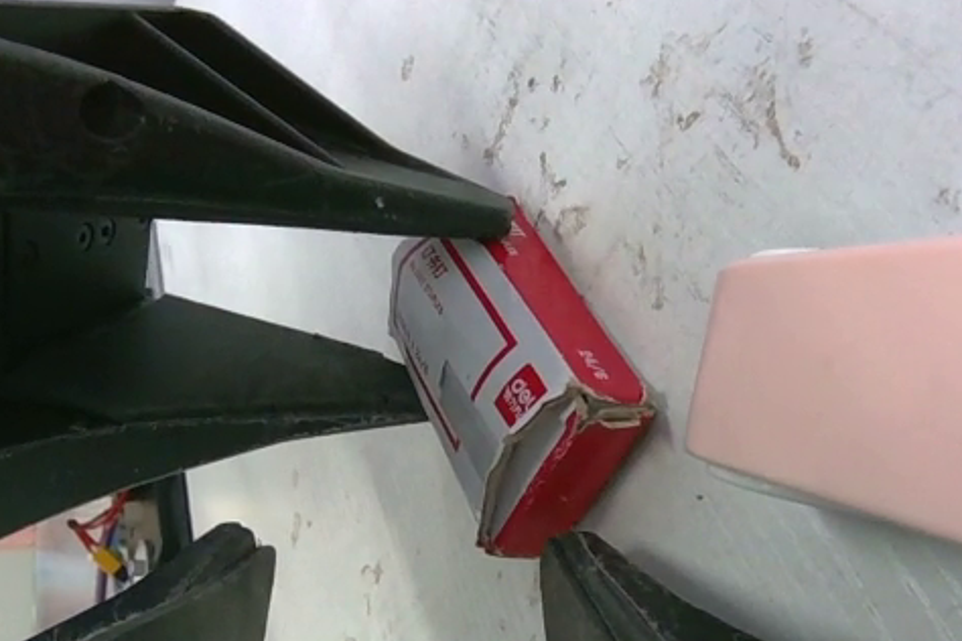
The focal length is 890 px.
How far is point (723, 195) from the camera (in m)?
0.14
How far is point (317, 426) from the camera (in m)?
0.17
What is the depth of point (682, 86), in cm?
14.8
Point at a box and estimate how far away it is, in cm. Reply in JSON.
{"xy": [530, 388], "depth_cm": 14.8}
